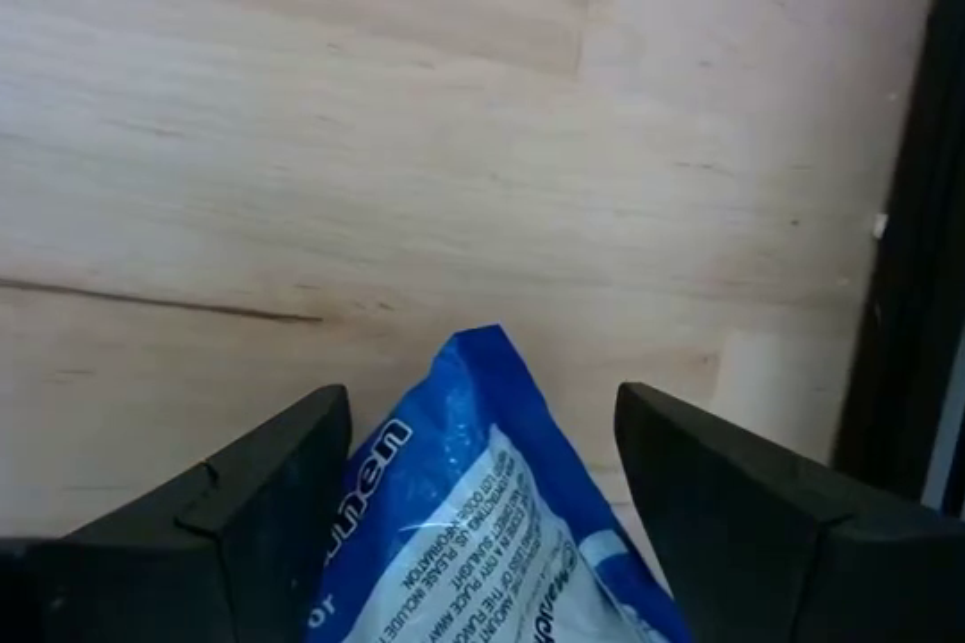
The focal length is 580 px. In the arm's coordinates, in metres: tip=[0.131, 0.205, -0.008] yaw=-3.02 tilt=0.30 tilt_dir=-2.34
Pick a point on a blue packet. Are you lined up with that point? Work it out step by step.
Blue packet: pixel (494, 518)
Spot straight below the gripper: (495, 414)
Error right in the image ≈ -0.007 m
Error up in the image ≈ -0.009 m
Image right, in the arm's axes = (cos(yaw), sin(yaw)) = (cos(-3.02), sin(-3.02)) = (-0.993, -0.121)
Image up, in the arm's axes = (-sin(yaw), cos(yaw)) = (0.121, -0.993)
Move = error right × image right + error up × image up = -0.007 × (-0.993, -0.121) + (-0.009) × (0.121, -0.993) = (0.006, 0.010) m
Target = tip + move = (0.131, 0.205) + (0.006, 0.010) = (0.137, 0.215) m
Length of the move = √(0.006² + 0.010²) = 0.012 m
Lined up (within 0.02 m)? 0.012 < 0.02, so yes
